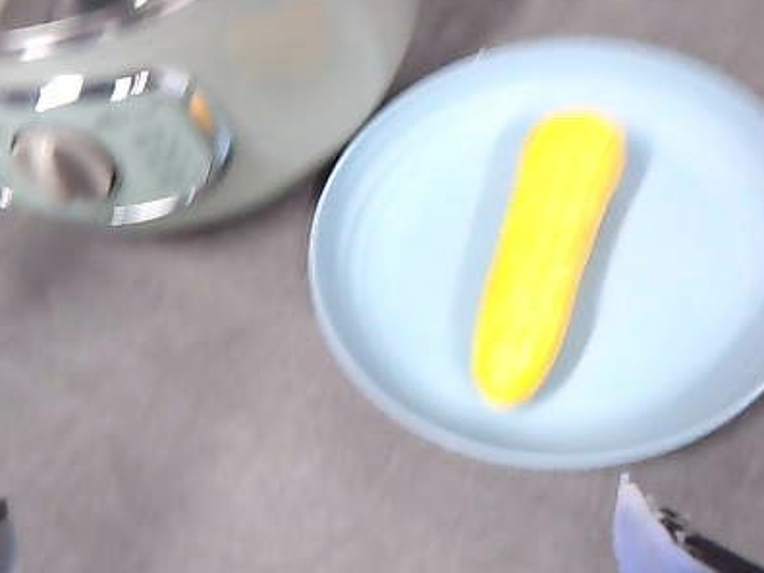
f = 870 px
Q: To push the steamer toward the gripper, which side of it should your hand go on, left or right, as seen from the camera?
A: Left.
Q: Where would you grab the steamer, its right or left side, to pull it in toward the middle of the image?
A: Right.
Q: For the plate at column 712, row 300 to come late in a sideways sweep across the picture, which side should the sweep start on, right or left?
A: Left.
